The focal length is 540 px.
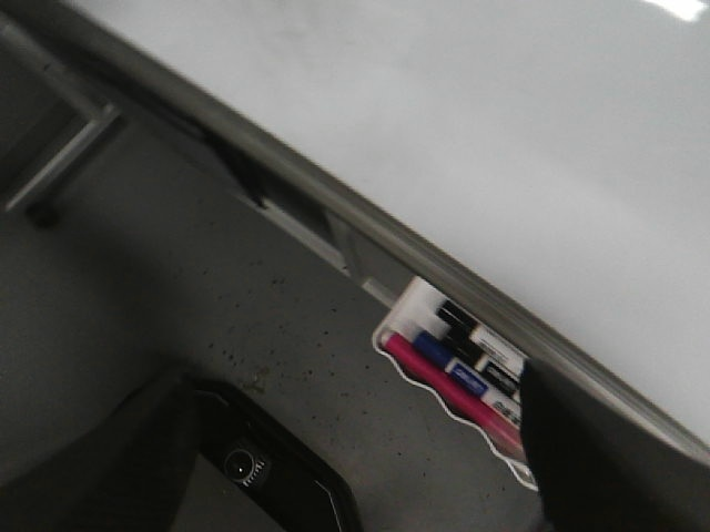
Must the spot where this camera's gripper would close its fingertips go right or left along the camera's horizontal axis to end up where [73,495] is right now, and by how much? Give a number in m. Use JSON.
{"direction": "left", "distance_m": 0.036}

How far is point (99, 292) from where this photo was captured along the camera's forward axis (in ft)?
3.898

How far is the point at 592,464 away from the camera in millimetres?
83

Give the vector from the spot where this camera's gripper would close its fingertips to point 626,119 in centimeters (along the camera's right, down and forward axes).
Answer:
(10.0, -8.3, 8.9)

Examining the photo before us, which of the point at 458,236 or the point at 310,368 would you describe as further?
the point at 310,368

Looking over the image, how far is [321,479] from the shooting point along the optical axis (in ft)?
3.041

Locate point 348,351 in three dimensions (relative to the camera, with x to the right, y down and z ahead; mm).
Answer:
(-21, 196, 1089)

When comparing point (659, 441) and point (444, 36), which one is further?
point (444, 36)

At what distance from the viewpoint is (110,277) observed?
119.4cm

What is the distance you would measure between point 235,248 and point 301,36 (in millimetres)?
944

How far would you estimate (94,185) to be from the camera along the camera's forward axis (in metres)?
1.262

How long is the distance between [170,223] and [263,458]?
57.7 cm

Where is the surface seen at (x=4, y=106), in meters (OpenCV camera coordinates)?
(-0.750, -0.313, 1.159)

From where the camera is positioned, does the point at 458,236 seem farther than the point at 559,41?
Yes

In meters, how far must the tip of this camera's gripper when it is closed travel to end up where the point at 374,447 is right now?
0.978

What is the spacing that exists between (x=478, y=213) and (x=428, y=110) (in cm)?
5.3

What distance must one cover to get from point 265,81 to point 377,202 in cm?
8.8

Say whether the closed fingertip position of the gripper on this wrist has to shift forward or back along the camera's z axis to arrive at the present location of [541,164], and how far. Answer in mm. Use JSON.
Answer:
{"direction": "forward", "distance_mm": 113}

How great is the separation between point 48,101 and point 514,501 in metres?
1.273

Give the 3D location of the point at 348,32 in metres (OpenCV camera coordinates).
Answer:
(-0.005, -0.103, 0.253)

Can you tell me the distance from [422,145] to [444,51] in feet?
0.141

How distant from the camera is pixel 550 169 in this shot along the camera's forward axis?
0.751 ft

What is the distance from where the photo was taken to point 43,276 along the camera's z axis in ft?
3.991

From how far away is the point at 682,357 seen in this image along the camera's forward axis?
23.1 cm

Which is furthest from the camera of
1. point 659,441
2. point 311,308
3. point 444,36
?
point 311,308

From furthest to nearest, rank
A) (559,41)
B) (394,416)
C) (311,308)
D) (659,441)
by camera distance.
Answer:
1. (311,308)
2. (394,416)
3. (559,41)
4. (659,441)

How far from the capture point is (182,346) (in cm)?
112.7
